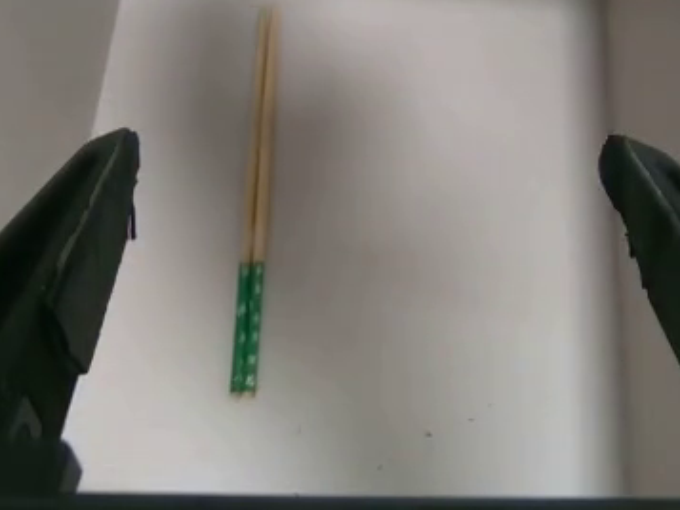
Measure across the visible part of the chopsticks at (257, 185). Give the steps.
Real span ≈ 23.9 cm
Edge pixels: (242, 395), (271, 10)
Apparent span = sqrt((271 - 242)^2 + (395 - 10)^2) = 386 px
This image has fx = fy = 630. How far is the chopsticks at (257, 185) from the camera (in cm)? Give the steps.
Depth = focal length * real span / apparent span = 630 * 23.9 / 386 = 39.0 cm
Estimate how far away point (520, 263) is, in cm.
36.2
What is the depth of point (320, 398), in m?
0.339
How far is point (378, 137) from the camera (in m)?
0.387
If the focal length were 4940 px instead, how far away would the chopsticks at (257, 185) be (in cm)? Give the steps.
Depth = focal length * real span / apparent span = 4940 * 23.9 / 386 = 305.9 cm
